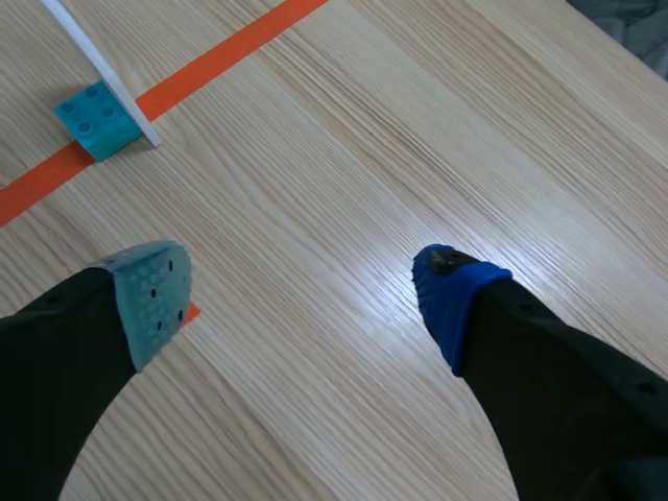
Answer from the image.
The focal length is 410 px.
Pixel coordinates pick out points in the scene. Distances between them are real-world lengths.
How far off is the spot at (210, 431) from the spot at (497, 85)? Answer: 30.8 cm
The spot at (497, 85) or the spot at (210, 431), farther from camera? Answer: the spot at (497, 85)
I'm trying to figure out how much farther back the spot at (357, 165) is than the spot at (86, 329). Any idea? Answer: 19.0 cm
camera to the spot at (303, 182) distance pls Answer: 26.6 cm
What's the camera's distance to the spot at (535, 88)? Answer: 31.5 cm
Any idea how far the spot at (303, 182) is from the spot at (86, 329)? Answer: 19.3 cm
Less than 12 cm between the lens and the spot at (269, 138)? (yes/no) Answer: no
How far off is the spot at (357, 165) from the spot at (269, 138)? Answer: 6.1 cm
